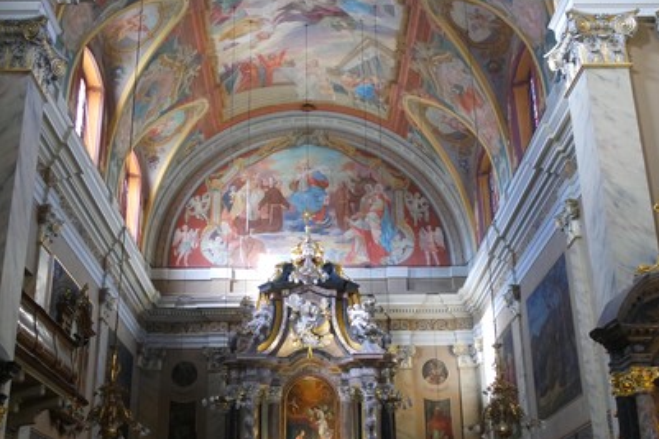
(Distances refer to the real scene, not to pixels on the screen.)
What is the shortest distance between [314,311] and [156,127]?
5.02 metres

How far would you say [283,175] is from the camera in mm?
21329

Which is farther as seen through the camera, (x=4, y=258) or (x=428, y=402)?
(x=428, y=402)

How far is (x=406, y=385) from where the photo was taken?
19349 millimetres

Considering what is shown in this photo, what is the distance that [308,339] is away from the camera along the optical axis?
1810 cm

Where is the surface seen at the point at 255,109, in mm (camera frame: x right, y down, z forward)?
(-1726, -2564, 20431)

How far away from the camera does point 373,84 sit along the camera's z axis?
19.1 meters

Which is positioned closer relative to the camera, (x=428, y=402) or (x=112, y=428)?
(x=112, y=428)

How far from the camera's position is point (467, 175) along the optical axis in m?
19.3

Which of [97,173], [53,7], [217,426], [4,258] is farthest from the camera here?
[217,426]

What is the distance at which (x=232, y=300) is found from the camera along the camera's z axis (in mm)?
19863

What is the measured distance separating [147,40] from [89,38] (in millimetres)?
2036

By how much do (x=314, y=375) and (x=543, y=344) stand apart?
573cm

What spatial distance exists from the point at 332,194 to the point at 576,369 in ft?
33.0

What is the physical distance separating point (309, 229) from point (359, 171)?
6.62ft

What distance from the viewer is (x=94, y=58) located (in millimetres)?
14406

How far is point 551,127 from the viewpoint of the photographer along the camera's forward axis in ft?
40.9

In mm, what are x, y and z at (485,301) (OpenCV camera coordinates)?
(3262, 1722, 18450)

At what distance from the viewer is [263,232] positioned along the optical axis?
68.3ft

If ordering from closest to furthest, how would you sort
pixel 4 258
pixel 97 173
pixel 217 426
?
pixel 4 258, pixel 97 173, pixel 217 426

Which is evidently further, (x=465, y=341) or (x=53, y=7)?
(x=465, y=341)

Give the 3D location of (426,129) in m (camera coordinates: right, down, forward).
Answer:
(2.10, -1.96, 19.17)

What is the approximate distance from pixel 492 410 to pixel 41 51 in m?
7.86
